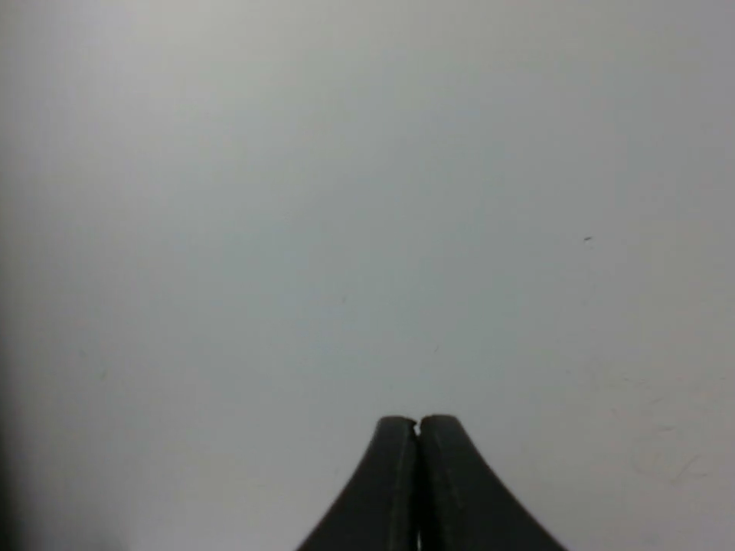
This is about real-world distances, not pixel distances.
Operator: I'd like to know the distance between the spot at pixel (13, 358) and the spot at pixel (393, 523). Answer in a sentence.
Robot: The direct distance between the spot at pixel (13, 358) and the spot at pixel (393, 523) works out to 116.5 cm.
Operator: Give me the range from the camera to the spot at pixel (578, 31). Answer in a sentence.
Robot: The spot at pixel (578, 31) appears at a camera distance of 56.3 cm.
Operator: Give the 3D distance separating the spot at pixel (253, 334) and the spot at pixel (578, 31). Answer in a sentence.
Robot: The direct distance between the spot at pixel (253, 334) and the spot at pixel (578, 31) works out to 48.0 cm.
